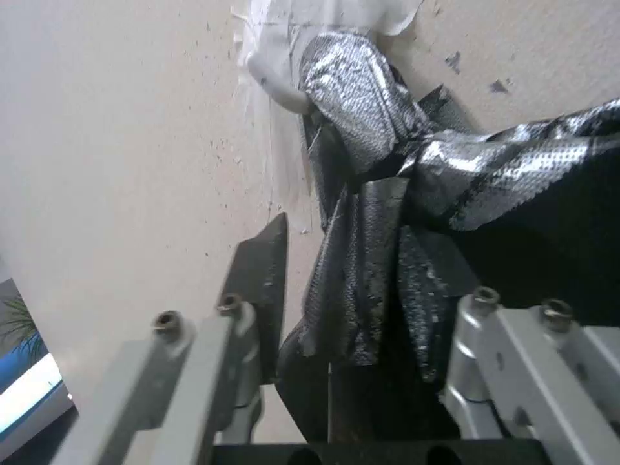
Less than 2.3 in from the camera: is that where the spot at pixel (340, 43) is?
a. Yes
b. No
b

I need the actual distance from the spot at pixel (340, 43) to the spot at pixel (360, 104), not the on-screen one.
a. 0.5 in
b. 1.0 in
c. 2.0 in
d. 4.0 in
b

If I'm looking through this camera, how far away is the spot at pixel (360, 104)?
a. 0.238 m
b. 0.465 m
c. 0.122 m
c

